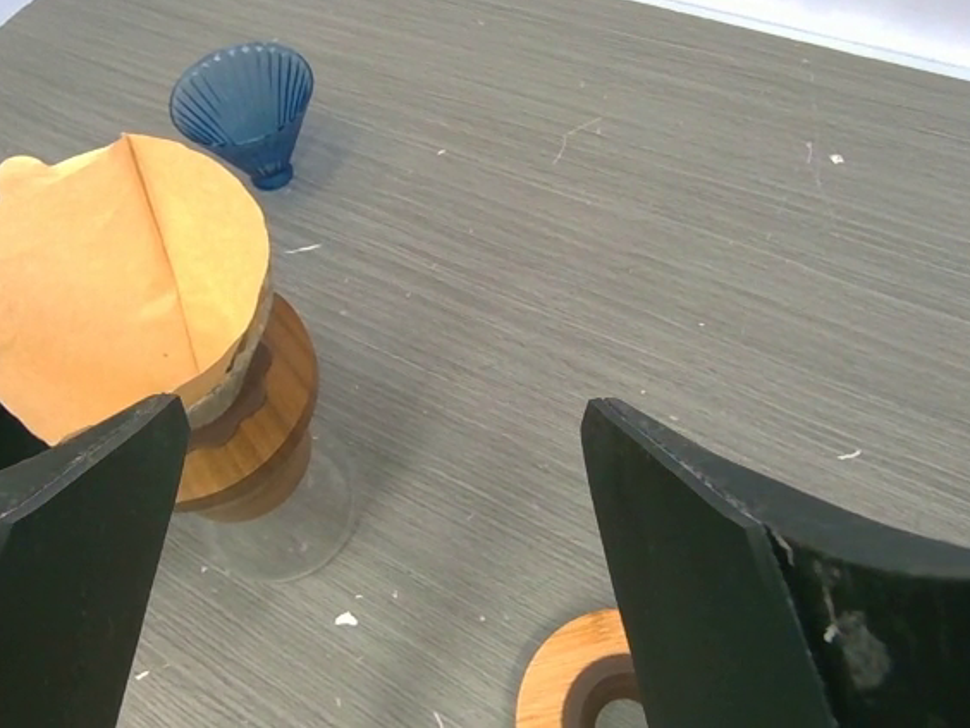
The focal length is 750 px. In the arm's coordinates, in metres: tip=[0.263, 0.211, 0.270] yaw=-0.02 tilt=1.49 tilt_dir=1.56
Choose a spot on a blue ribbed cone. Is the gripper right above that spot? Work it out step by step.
Blue ribbed cone: at (243, 92)
Going straight down, the gripper lands at: (461, 665)
Error right in the image ≈ -0.121 m
Error up in the image ≈ 0.345 m
Image right, in the arm's axes = (cos(yaw), sin(yaw)) = (cos(-0.02), sin(-0.02)) = (1.000, -0.020)
Image up, in the arm's axes = (-sin(yaw), cos(yaw)) = (0.020, 1.000)
Move = error right × image right + error up × image up = -0.121 × (1.000, -0.020) + 0.345 × (0.020, 1.000) = (-0.114, 0.347) m
New position = tip + move = (0.263, 0.211) + (-0.114, 0.347) = (0.149, 0.558) m
Length of the move = √((-0.114)² + 0.347²) = 0.365 m
Lined up (within 0.02 m)? 0.365 ≥ 0.02, so no
